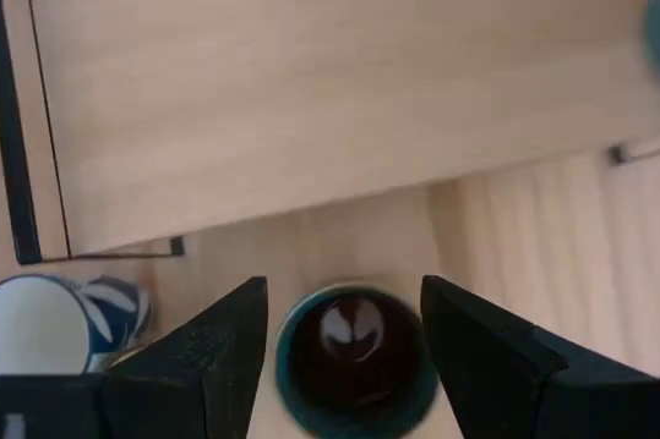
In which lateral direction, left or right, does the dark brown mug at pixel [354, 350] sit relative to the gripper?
right
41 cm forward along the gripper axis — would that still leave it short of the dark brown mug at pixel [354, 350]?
no
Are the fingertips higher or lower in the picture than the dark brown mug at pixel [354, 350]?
higher
